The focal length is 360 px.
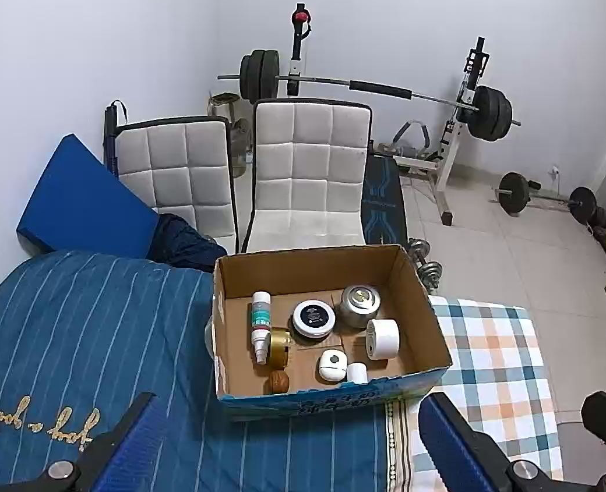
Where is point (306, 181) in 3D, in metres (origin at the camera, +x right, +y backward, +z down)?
(0.011, -1.180, -0.214)

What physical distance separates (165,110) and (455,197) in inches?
66.70

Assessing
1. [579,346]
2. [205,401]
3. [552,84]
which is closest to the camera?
[205,401]

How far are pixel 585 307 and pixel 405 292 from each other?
176.8 centimetres

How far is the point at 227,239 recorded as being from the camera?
1.122 meters

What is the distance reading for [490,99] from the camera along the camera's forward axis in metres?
1.510

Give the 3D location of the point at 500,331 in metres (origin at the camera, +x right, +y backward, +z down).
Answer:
(0.379, -0.595, 0.150)

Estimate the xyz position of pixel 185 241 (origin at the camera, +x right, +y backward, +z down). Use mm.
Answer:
(-341, -1007, -19)

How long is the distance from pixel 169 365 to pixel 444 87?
2035 mm

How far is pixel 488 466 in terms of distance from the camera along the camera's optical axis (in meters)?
0.069

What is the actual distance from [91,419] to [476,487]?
0.542 m

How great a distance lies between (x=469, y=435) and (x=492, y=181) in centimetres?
253.0

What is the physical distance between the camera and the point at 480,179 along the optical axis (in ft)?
7.298

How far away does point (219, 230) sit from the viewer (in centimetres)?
111.9

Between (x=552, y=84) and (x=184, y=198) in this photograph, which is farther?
(x=552, y=84)

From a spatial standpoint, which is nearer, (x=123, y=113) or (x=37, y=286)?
(x=37, y=286)

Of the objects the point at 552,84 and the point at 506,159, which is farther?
the point at 506,159

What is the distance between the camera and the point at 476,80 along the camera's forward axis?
1555mm

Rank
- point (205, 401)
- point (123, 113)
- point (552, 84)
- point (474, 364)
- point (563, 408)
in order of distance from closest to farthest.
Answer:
point (205, 401) < point (474, 364) < point (123, 113) < point (563, 408) < point (552, 84)

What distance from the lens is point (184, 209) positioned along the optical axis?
1065 millimetres

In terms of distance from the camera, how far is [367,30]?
1678 millimetres

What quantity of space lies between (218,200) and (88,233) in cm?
41.6

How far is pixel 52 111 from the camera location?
64.5 cm
